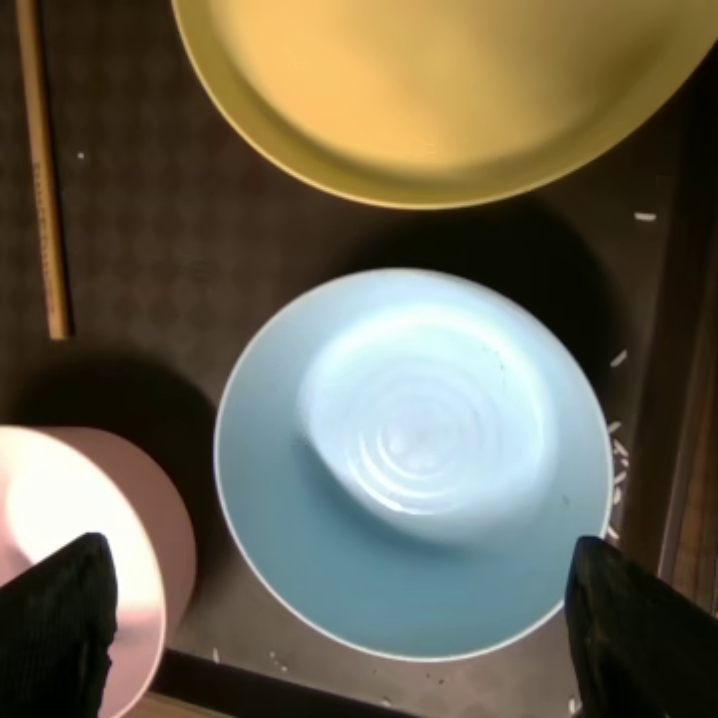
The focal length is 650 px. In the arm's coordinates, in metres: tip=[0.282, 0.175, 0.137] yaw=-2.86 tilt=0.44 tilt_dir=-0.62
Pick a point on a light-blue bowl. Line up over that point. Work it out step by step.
Light-blue bowl: at (415, 471)
Where the gripper would land: (447, 419)
Offset right in the image ≈ -0.011 m
Offset up in the image ≈ -0.020 m
Image right, in the arm's axes = (cos(yaw), sin(yaw)) = (cos(-2.86), sin(-2.86)) = (-0.961, -0.278)
Image up, in the arm's axes = (-sin(yaw), cos(yaw)) = (0.278, -0.961)
Move = offset right × image right + offset up × image up = -0.011 × (-0.961, -0.278) + (-0.020) × (0.278, -0.961) = (0.005, 0.022) m
New position = tip + move = (0.282, 0.175) + (0.005, 0.022) = (0.287, 0.197) m
Distance to move = √(0.005² + 0.022²) = 0.023 m
Lined up already (within 0.02 m)? 0.023 ≥ 0.02, so no
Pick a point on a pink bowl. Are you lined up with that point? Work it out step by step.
Pink bowl: at (16, 487)
Where the gripper would land: (447, 419)
Offset right in the image ≈ -0.190 m
Offset up in the image ≈ -0.041 m
Image right, in the arm's axes = (cos(yaw), sin(yaw)) = (cos(-2.86), sin(-2.86)) = (-0.961, -0.278)
Image up, in the arm's axes = (-sin(yaw), cos(yaw)) = (0.278, -0.961)
Move = offset right × image right + offset up × image up = -0.190 × (-0.961, -0.278) + (-0.041) × (0.278, -0.961) = (0.171, 0.092) m
New position = tip + move = (0.282, 0.175) + (0.171, 0.092) = (0.453, 0.267) m
Distance to move = √(0.171² + 0.092²) = 0.194 m
Lined up (within 0.02 m)? 0.194 ≥ 0.02, so no
